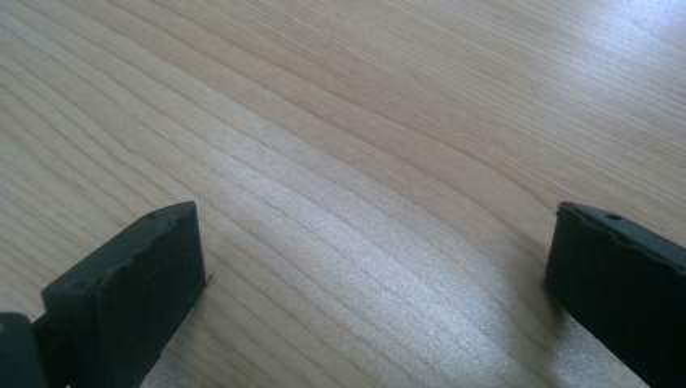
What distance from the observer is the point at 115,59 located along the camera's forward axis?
5.27 inches

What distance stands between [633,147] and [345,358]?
115 millimetres

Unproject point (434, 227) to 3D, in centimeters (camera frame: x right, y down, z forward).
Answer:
(2.7, 1.0, 10.4)

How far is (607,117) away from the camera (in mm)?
122

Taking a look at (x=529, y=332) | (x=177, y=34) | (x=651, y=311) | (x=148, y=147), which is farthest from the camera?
(x=177, y=34)

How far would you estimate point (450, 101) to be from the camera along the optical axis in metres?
0.125

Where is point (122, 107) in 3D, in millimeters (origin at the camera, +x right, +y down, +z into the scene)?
(-78, -30, 124)

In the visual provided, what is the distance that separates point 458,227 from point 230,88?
0.301 feet

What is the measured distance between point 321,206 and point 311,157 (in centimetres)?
1.8

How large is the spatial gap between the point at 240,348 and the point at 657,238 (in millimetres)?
94

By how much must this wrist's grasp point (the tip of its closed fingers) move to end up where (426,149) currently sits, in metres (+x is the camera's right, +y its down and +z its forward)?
(0.019, -0.021, 0.003)

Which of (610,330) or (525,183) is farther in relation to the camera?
(525,183)

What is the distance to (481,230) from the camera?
0.340ft

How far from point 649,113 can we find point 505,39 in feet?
0.186

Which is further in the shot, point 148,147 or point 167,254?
point 148,147

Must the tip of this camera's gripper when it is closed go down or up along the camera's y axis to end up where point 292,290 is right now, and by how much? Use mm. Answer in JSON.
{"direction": "down", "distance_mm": 20}

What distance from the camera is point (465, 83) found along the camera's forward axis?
0.421ft

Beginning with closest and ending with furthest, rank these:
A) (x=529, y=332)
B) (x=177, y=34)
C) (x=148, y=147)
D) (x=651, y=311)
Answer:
(x=651, y=311)
(x=529, y=332)
(x=148, y=147)
(x=177, y=34)

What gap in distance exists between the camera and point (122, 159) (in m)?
0.114

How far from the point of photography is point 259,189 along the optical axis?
10.9 cm

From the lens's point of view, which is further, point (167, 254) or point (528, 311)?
point (528, 311)

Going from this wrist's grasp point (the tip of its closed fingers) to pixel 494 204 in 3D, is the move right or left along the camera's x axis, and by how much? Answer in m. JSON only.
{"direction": "right", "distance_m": 0.038}

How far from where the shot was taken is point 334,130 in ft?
0.390

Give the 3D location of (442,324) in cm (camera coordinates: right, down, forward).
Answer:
(2.6, 3.4, 9.3)

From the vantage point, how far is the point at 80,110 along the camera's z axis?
0.123 m

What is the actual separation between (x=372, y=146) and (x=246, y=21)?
7.8cm

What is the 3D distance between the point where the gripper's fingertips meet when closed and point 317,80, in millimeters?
54
